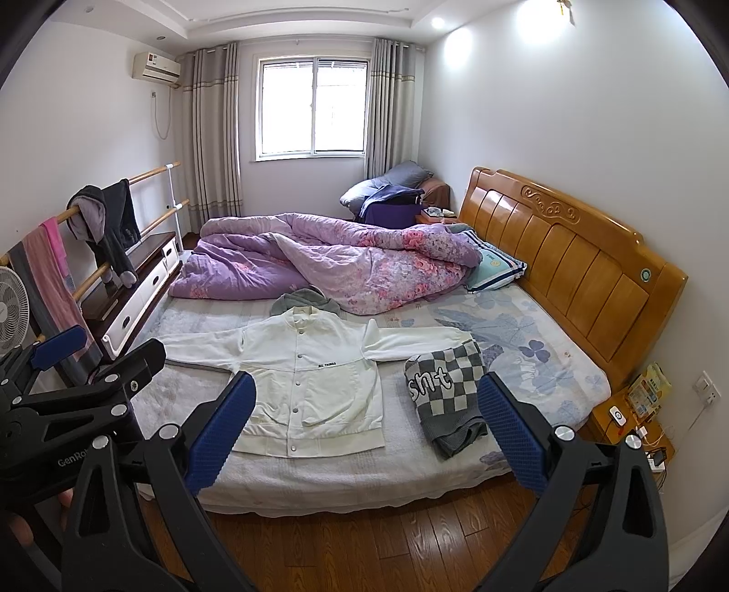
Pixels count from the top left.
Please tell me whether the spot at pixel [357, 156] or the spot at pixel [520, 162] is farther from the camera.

spot at pixel [357, 156]

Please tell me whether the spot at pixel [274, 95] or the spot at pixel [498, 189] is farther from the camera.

spot at pixel [274, 95]

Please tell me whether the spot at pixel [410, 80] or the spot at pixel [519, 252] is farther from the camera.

spot at pixel [410, 80]

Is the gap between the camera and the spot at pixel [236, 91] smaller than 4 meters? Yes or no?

yes

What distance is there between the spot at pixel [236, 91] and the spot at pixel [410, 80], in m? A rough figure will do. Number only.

2.1

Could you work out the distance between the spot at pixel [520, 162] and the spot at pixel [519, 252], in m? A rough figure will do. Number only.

0.7

